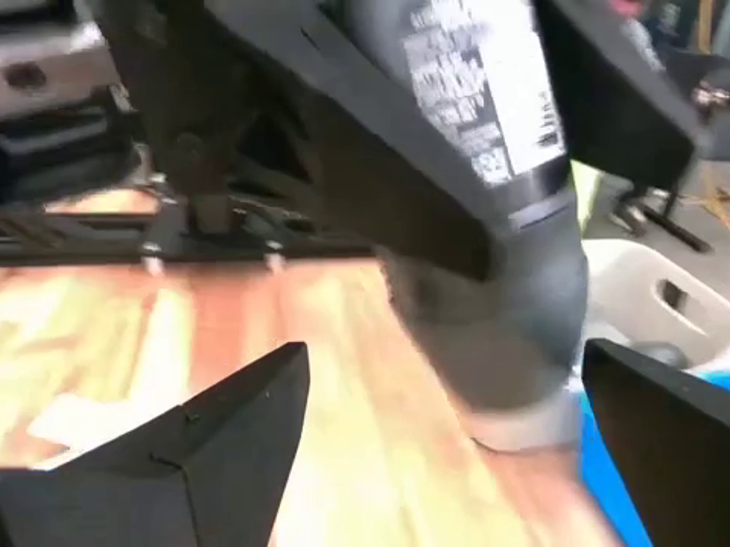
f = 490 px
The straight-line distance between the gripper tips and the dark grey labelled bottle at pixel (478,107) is 0.053 metres.
